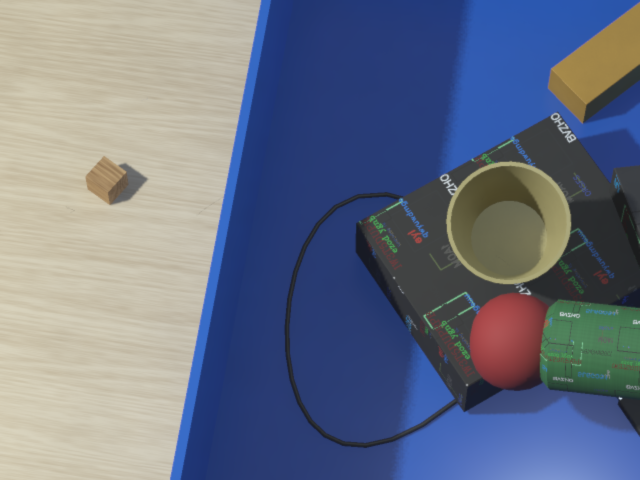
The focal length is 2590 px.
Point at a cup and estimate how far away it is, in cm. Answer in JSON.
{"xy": [508, 222], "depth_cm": 197.8}
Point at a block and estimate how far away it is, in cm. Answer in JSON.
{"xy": [107, 180], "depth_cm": 205.4}
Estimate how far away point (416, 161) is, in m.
2.084
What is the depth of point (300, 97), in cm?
210.9
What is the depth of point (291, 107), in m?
2.105
